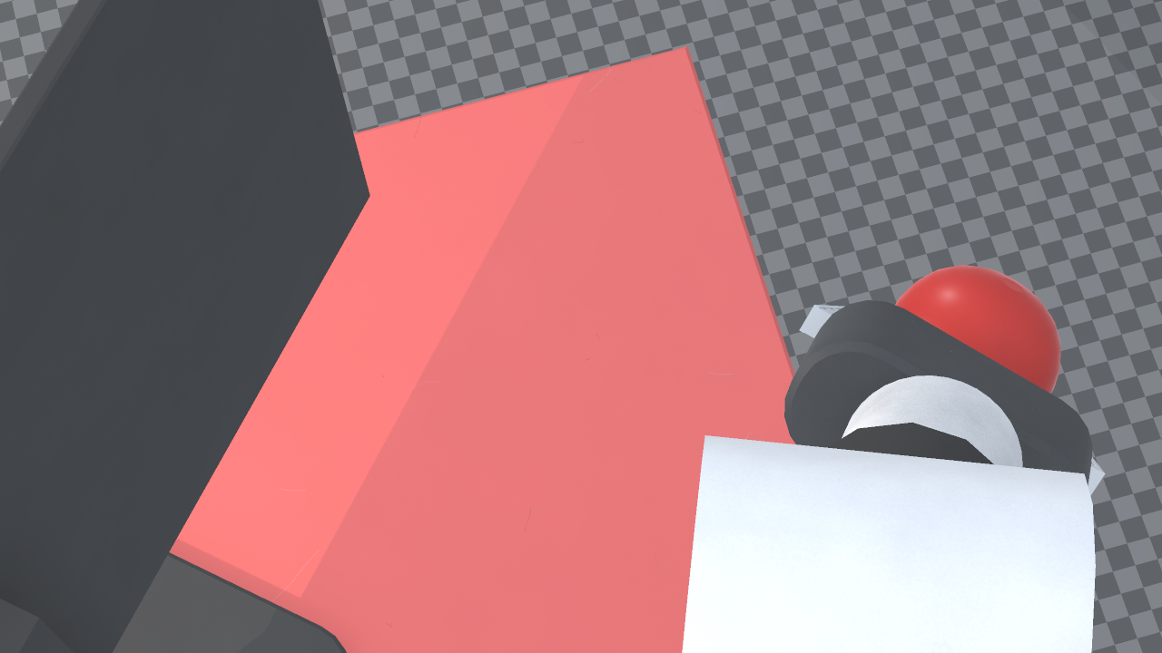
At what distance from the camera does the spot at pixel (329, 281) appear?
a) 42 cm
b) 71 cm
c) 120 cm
c) 120 cm
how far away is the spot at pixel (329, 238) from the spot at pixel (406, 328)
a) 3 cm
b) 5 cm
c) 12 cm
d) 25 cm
c) 12 cm
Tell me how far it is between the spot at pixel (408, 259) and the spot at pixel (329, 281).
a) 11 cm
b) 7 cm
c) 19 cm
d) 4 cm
d) 4 cm
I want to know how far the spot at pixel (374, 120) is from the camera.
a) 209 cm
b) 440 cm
a) 209 cm
